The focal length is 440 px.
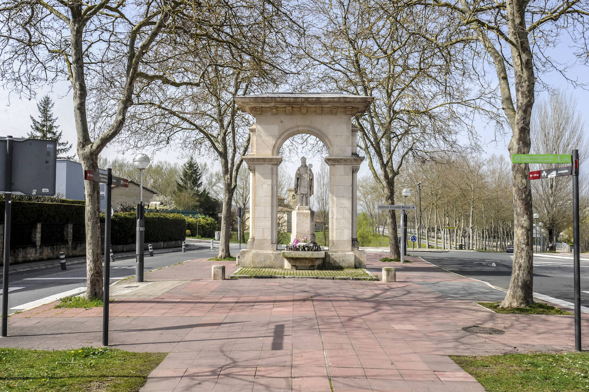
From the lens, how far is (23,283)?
14367mm

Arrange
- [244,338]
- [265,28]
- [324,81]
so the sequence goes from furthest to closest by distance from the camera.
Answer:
1. [324,81]
2. [265,28]
3. [244,338]

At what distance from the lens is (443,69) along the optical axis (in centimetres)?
1190

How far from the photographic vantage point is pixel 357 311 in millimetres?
9039

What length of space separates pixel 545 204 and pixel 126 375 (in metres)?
48.9

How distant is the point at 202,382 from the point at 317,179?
156ft

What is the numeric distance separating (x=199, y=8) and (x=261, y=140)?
9266 mm

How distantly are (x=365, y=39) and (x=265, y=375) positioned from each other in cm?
881

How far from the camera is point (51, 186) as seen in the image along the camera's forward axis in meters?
7.16

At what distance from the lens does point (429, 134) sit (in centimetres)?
2198

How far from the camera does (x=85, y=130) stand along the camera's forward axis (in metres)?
10.0

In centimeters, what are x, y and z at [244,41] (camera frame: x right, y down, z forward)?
(-115, -352, 1001)

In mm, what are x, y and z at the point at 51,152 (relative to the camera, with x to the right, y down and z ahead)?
(-3978, -711, 7180)

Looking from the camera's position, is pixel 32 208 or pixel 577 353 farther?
pixel 32 208

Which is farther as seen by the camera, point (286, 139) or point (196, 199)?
point (196, 199)

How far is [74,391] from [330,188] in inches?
563

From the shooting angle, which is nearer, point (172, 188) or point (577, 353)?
point (577, 353)

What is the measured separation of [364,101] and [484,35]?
7351 millimetres

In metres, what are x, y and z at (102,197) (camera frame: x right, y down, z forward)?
(-15.61, 0.16, 35.72)

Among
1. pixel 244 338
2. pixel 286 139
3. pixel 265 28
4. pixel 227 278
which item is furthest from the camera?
pixel 286 139

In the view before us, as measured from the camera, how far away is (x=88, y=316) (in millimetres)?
8344

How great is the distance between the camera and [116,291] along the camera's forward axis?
1170cm

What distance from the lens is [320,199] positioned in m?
51.6
